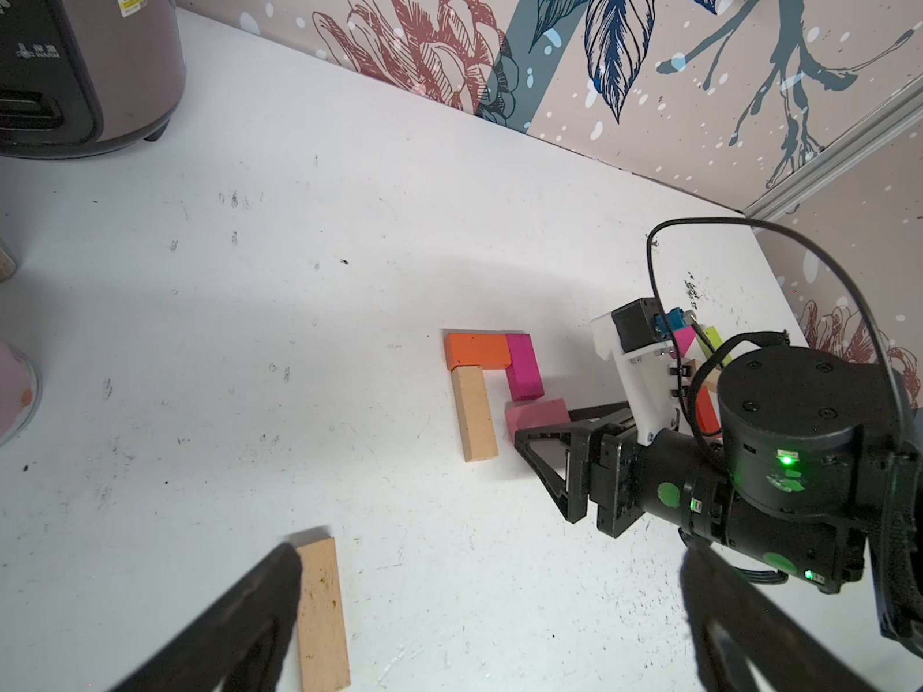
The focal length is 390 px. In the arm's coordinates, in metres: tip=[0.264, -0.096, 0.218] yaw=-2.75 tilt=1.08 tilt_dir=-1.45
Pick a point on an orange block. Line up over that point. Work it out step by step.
Orange block: at (469, 349)
Where the gripper would land: (347, 577)
Gap right in the image ≈ 0.072 m
Gap up in the image ≈ 0.167 m
Image right, in the arm's axes = (cos(yaw), sin(yaw)) = (cos(-2.75), sin(-2.75)) = (-0.924, -0.382)
Image up, in the arm's axes = (-sin(yaw), cos(yaw)) = (0.382, -0.924)
Move = gap right × image right + gap up × image up = 0.072 × (-0.924, -0.382) + 0.167 × (0.382, -0.924) = (-0.003, -0.182) m
New position = tip + move = (0.264, -0.096) + (-0.003, -0.182) = (0.261, -0.278) m
Length of the move = √((-0.003)² + (-0.182)²) = 0.182 m
Already lined up (within 0.02 m)? 0.182 ≥ 0.02, so no
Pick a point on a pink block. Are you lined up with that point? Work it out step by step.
Pink block: at (523, 376)
Where the gripper would land: (347, 577)
Gap right in the image ≈ 0.128 m
Gap up in the image ≈ 0.155 m
Image right, in the arm's axes = (cos(yaw), sin(yaw)) = (cos(-2.75), sin(-2.75)) = (-0.924, -0.382)
Image up, in the arm's axes = (-sin(yaw), cos(yaw)) = (0.382, -0.924)
Move = gap right × image right + gap up × image up = 0.128 × (-0.924, -0.382) + 0.155 × (0.382, -0.924) = (-0.059, -0.192) m
New position = tip + move = (0.264, -0.096) + (-0.059, -0.192) = (0.205, -0.288) m
Length of the move = √((-0.059)² + (-0.192)²) = 0.201 m
Lined up (within 0.02 m)? 0.201 ≥ 0.02, so no
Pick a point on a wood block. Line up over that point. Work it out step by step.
Wood block: at (469, 387)
Where the gripper would land: (347, 577)
Gap right in the image ≈ 0.075 m
Gap up in the image ≈ 0.134 m
Image right, in the arm's axes = (cos(yaw), sin(yaw)) = (cos(-2.75), sin(-2.75)) = (-0.924, -0.382)
Image up, in the arm's axes = (-sin(yaw), cos(yaw)) = (0.382, -0.924)
Move = gap right × image right + gap up × image up = 0.075 × (-0.924, -0.382) + 0.134 × (0.382, -0.924) = (-0.018, -0.152) m
New position = tip + move = (0.264, -0.096) + (-0.018, -0.152) = (0.246, -0.248) m
Length of the move = √((-0.018)² + (-0.152)²) = 0.153 m
Already lined up (within 0.02 m)? 0.153 ≥ 0.02, so no
